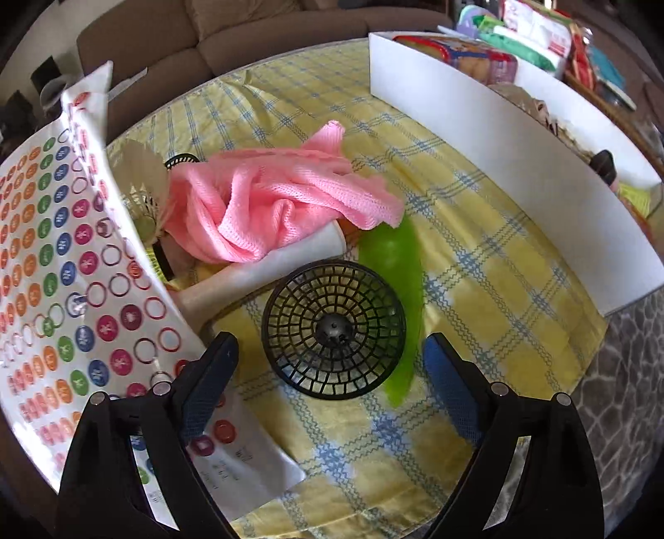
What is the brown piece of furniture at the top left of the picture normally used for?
Sitting and relaxing.
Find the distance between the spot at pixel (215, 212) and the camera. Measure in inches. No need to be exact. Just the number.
4
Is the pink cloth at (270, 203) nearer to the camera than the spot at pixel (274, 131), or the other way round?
pink cloth at (270, 203)
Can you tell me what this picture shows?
Your black gripper is over a round table with a yellow and blue plaid cloth, holding a pink knitted cloth, a round black grille, a green item, a sheet of colourful round stickers and a white box of assorted things.
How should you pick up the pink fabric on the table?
Pinch a raised fold and lift gently.
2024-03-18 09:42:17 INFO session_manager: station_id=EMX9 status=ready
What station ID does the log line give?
The station ID is EMX9.
